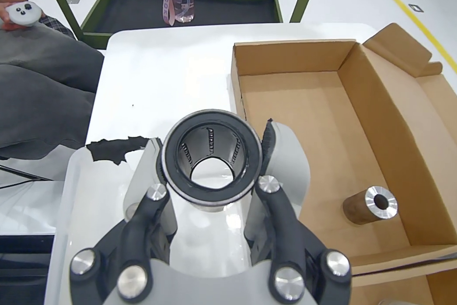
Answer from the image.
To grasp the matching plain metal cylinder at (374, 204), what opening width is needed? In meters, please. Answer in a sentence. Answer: The span of the matching plain metal cylinder at (374, 204) from edge to edge is 0.038 meters.
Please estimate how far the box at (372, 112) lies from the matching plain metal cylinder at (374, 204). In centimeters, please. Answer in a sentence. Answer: The segment joining the box at (372, 112) and the matching plain metal cylinder at (374, 204) has a length of 15.6 centimeters.
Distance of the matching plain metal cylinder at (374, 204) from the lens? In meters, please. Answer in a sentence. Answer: Looking through the camera, the matching plain metal cylinder at (374, 204) is about 0.230 meters away.
